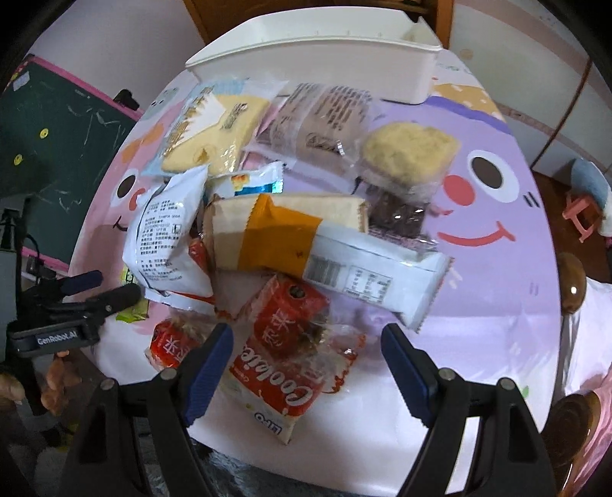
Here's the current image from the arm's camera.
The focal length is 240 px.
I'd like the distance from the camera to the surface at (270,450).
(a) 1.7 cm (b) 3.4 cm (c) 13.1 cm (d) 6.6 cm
c
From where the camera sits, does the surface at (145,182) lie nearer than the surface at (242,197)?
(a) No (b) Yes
a
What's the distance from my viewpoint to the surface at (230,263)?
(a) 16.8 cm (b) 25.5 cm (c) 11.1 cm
a
